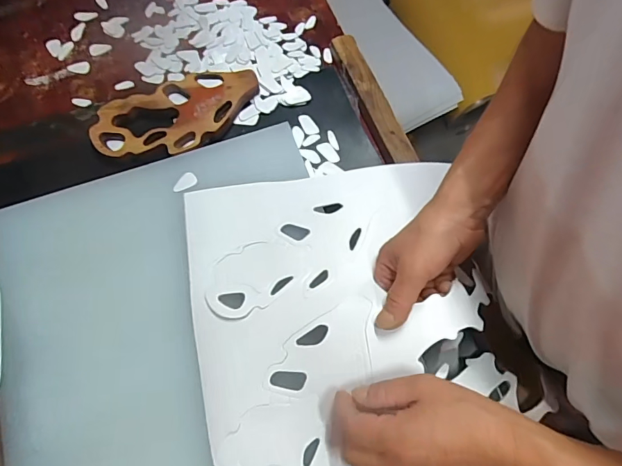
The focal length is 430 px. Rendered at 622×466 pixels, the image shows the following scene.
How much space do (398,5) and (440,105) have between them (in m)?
0.531

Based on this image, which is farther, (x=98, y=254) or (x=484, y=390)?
(x=98, y=254)

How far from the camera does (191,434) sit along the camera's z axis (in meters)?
0.467

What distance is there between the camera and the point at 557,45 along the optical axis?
0.347 metres

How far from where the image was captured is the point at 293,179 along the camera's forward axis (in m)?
0.528

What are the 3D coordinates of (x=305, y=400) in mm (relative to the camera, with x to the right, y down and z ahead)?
(-6, 161, 409)

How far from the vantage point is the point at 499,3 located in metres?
1.637

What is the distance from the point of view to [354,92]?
0.594m

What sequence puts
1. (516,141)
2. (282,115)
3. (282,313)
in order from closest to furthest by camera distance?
1. (516,141)
2. (282,313)
3. (282,115)

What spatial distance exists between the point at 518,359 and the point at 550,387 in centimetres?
4.2

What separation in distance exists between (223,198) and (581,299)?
0.381m

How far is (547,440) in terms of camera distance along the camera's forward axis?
0.301 m

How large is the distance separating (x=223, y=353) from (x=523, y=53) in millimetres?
391

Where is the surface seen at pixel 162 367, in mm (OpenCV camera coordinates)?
(-171, 155, 487)

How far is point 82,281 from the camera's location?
48.3 centimetres

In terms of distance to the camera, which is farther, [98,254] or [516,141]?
[98,254]

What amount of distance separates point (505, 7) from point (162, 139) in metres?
1.613

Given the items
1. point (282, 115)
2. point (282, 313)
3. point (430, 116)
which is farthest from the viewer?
point (430, 116)

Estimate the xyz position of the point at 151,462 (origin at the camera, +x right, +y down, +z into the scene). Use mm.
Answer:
(-166, 239, 442)

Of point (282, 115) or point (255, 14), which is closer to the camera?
point (282, 115)

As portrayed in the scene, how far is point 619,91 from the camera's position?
0.224 metres

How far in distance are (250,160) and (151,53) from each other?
0.263 m

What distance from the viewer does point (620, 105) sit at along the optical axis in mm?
225
